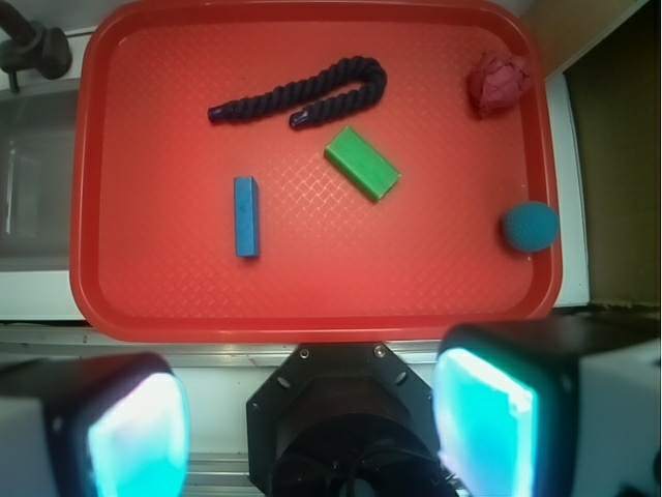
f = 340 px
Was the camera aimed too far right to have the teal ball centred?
no
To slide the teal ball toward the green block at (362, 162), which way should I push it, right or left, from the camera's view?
left
